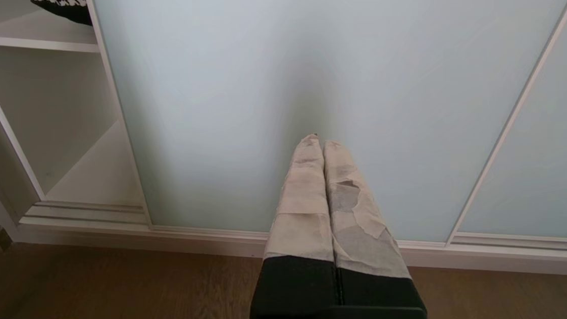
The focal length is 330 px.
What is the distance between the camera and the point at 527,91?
593mm

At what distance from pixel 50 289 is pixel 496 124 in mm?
1065

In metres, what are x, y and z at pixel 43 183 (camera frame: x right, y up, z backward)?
(-0.669, -0.067, -0.913)

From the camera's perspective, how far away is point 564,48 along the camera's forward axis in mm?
557

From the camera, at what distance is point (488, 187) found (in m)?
0.748

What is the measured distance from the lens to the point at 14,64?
805 mm

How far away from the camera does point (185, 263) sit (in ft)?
2.840

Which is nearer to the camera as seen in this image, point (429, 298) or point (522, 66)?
point (522, 66)

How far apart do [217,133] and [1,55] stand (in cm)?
55.6

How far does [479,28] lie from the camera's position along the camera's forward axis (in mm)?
535

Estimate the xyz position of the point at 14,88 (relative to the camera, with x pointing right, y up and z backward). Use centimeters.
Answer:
(-65.8, 17.5, -81.0)

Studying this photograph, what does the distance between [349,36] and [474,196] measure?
48.0 cm

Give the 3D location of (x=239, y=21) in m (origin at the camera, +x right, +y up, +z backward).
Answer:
(-0.074, 0.233, -0.556)

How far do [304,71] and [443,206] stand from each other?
470mm

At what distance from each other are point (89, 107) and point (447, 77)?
1.062 meters

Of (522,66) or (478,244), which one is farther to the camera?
(478,244)

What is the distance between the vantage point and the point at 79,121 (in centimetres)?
104.4

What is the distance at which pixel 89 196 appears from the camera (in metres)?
0.944

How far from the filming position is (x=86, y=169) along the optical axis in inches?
40.63

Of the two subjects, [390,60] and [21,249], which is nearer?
[390,60]

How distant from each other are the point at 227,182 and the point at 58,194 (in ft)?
1.790
